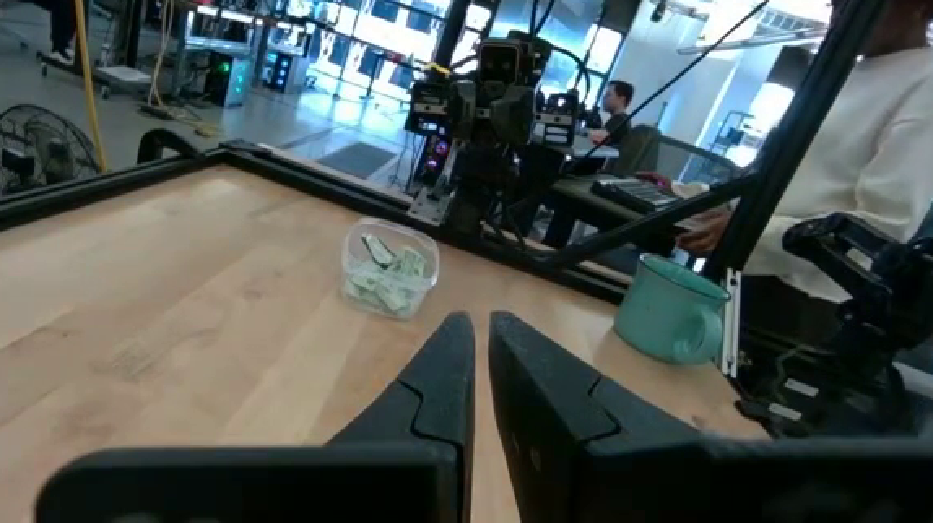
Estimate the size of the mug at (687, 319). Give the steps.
Physical size ≈ 10.9 cm
Endpoints: (627, 294), (721, 333)
Size in pixels = √((721 - 627)² + (333 - 294)²) = 102 px
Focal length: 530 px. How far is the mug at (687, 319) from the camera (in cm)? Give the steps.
Distance from the camera = focal length × physical size / size in pixels = 530 × 10.9 / 102 = 56.6 cm
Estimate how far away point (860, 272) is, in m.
0.679
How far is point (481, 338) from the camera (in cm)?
52.3
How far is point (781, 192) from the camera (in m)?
0.684
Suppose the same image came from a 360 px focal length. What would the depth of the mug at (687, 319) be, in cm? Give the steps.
Distance from the camera = focal length × physical size / size in pixels = 360 × 10.9 / 102 = 38.5 cm
